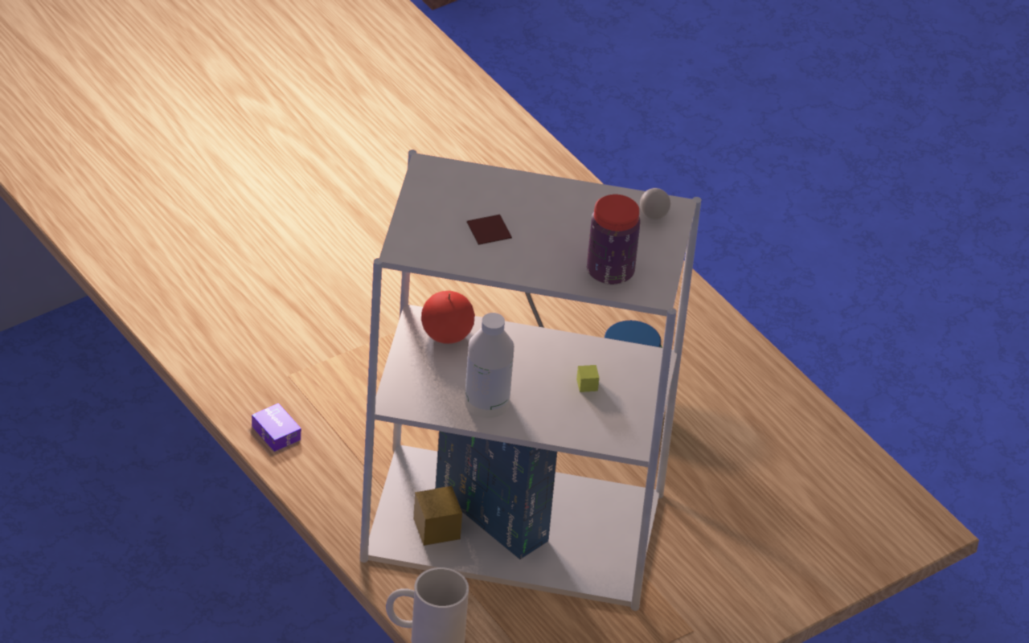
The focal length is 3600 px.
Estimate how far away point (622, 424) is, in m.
4.760
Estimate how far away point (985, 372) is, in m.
6.381
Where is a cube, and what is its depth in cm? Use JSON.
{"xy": [588, 378], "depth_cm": 478.5}
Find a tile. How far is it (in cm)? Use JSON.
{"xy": [489, 229], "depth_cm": 461.3}
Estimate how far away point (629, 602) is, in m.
4.901
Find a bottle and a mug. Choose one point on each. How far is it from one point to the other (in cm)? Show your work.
Bottle: pixel (489, 369), depth ≈ 469.3 cm
Mug: pixel (435, 607), depth ≈ 474.6 cm
Gap across the image ≈ 32.3 cm
Depth gap = 474.6 - 469.3 = 5.3 cm
Distance = √(gap across the image² + depth gap²) = √(32.3² + 5.3²) = 32.7 cm
